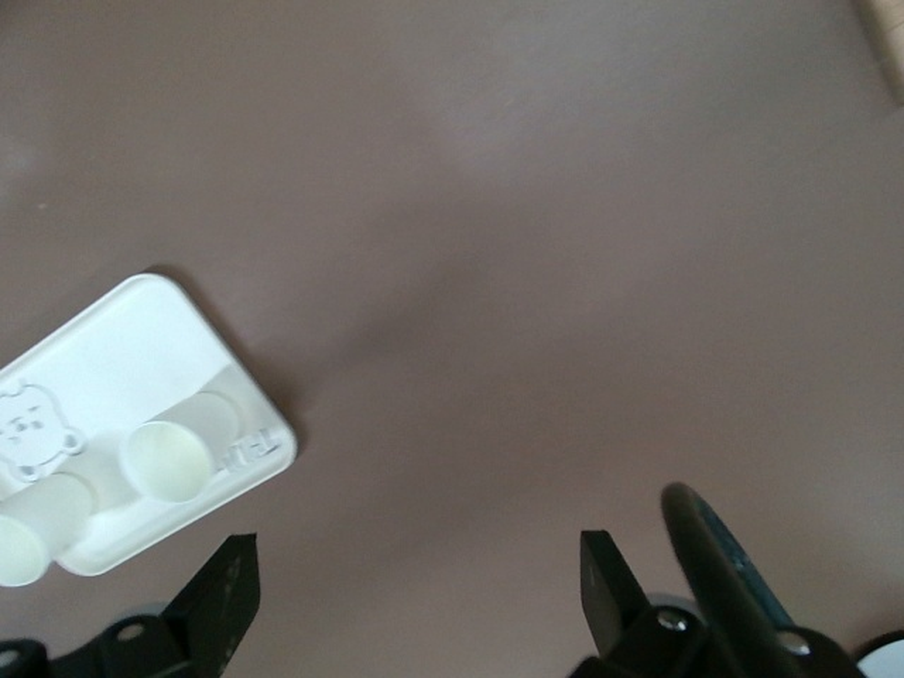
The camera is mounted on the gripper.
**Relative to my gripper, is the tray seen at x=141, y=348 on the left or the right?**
Left

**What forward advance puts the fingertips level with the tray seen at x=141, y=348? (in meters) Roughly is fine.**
0.34 meters

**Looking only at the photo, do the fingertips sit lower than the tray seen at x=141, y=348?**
Yes

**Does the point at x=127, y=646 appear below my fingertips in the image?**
Yes

